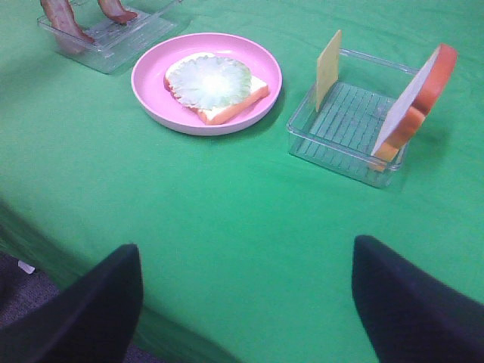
forward reach from the gripper tips to the plate at (156,101):
41.2 centimeters
the plate at (156,101) left/right from fingers:
10.7 centimeters left
